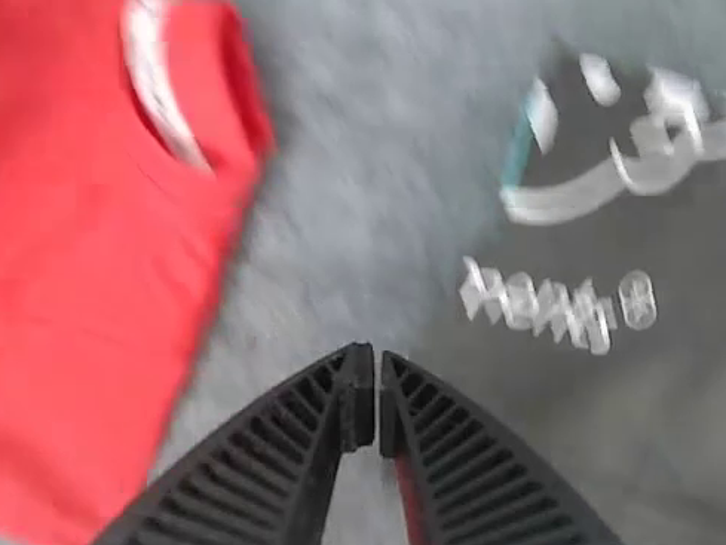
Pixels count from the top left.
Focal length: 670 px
Checking: how far is the point at (481, 36) from the point at (597, 352)? In inches, please.

4.7

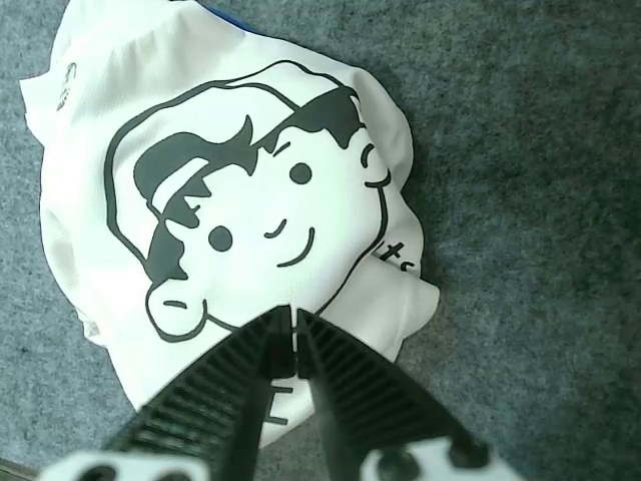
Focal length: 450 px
Checking: how far is the point at (575, 155) from the point at (177, 454)? In inches, please.

8.7

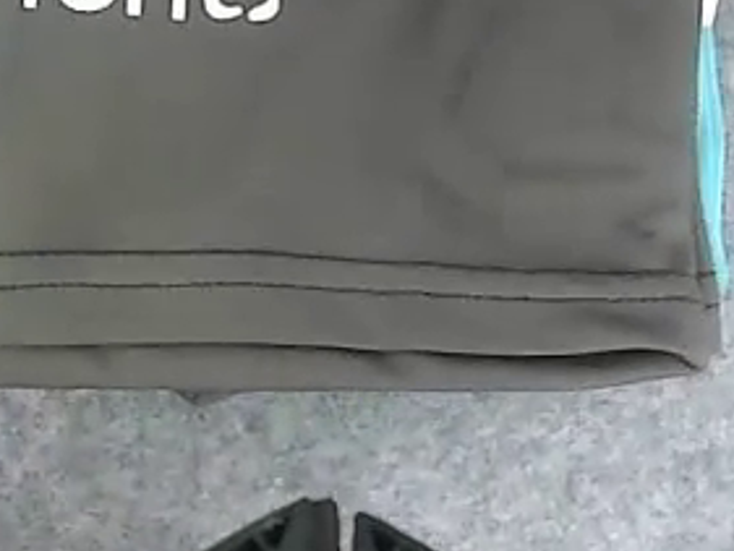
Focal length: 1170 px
Checking: how far is the point at (27, 16) from the point at (724, 66)? In inches, please.

6.4

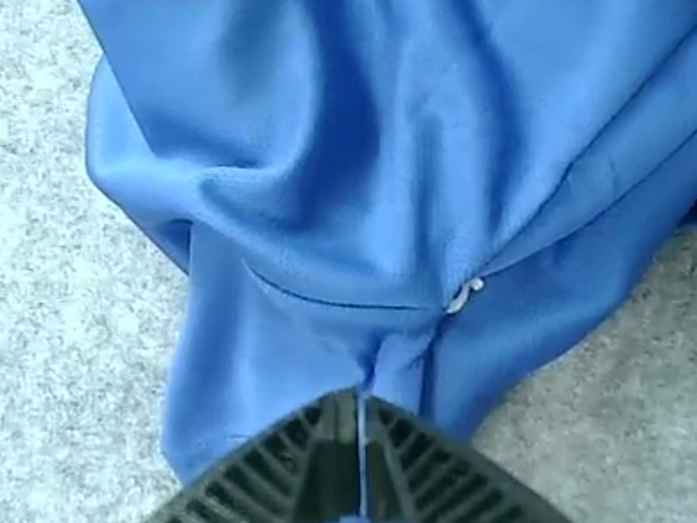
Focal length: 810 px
Checking: how far is the point at (583, 317) from the point at (287, 102)? In inches, please.

3.3

